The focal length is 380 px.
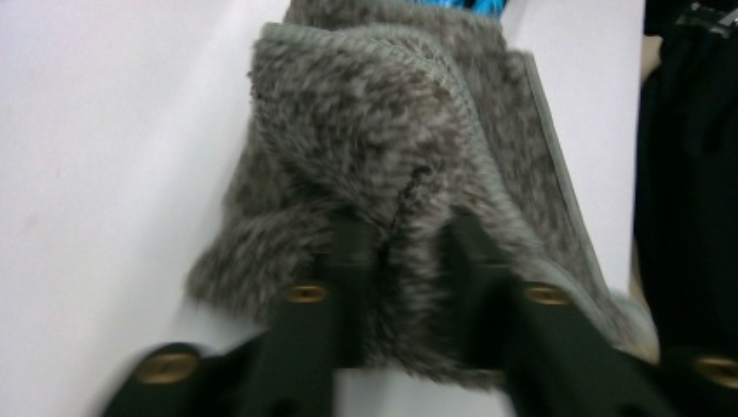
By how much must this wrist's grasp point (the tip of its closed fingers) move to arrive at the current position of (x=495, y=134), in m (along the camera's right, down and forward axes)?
(0.050, -0.042, 0.064)

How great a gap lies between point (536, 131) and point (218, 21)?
168 millimetres

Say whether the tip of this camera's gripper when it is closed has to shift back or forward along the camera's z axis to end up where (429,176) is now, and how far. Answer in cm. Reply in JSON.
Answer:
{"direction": "back", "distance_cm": 2.1}

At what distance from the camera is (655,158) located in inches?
10.63

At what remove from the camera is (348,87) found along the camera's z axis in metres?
0.090

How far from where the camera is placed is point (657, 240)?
263 millimetres

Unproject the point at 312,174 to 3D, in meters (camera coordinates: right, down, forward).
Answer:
(-0.016, -0.010, 0.106)

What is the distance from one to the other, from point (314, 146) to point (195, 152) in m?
0.098

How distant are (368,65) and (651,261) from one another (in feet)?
0.917

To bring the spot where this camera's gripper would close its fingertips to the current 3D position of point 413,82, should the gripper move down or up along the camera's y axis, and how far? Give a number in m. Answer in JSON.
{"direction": "up", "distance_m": 0.038}

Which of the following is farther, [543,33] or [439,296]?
[543,33]

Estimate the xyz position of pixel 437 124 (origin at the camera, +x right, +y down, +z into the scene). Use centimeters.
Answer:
(1.6, -2.0, 9.1)

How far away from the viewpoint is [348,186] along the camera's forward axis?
97mm

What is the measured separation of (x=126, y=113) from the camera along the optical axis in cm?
17.1

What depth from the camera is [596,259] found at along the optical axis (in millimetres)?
173

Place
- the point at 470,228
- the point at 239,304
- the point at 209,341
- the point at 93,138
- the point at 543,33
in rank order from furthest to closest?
the point at 543,33
the point at 93,138
the point at 209,341
the point at 239,304
the point at 470,228

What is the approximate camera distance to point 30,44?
175 millimetres

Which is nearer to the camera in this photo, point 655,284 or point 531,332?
point 531,332

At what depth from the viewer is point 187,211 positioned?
0.162m

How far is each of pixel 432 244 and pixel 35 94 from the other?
0.630 feet

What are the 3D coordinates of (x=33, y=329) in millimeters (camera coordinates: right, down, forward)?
(-129, 46, 144)

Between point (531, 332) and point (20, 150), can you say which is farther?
point (20, 150)

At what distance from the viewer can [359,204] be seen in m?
0.097

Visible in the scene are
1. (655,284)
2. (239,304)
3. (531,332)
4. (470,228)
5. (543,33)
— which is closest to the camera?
(531,332)

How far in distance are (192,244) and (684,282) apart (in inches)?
11.62

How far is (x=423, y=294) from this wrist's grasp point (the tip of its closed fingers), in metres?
0.026

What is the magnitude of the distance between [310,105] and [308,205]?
0.104 ft
